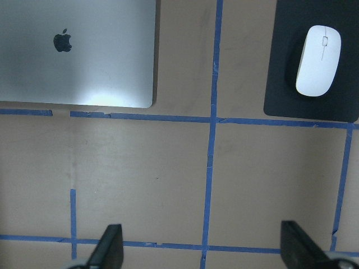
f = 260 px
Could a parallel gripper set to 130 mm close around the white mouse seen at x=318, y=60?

Yes

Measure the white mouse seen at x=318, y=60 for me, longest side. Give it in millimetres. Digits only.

111

